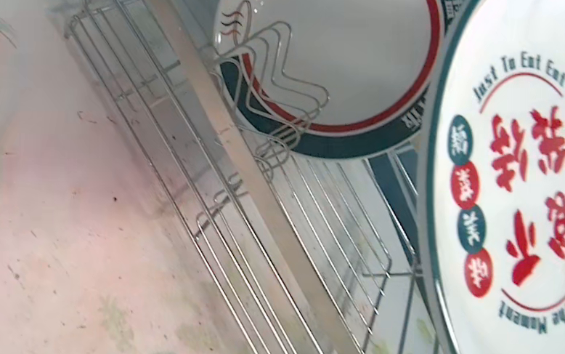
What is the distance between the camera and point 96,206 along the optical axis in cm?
32.0

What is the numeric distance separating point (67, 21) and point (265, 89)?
7.46 inches

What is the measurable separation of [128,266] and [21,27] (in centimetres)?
17.6

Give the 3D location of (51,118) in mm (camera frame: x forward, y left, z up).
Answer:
(306, 157, 35)

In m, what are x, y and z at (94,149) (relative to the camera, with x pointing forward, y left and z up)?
(0.332, 0.134, 0.016)

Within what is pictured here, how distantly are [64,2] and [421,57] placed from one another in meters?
0.29

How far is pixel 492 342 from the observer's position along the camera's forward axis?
22.9 centimetres

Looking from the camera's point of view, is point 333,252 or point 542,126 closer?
point 542,126

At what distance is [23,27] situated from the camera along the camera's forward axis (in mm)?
306

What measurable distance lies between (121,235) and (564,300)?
0.762ft

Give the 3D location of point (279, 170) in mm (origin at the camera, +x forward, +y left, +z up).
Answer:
(548, 9, 6)

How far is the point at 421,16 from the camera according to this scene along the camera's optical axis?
0.43 m

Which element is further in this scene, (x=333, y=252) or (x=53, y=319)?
(x=333, y=252)

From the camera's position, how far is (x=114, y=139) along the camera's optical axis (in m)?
0.35

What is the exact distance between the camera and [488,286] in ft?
0.75

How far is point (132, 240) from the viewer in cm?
34.0

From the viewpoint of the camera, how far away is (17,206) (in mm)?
266

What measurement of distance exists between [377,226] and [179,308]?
15.54 inches

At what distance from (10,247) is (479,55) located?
0.804ft

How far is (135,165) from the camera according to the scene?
14.36 inches
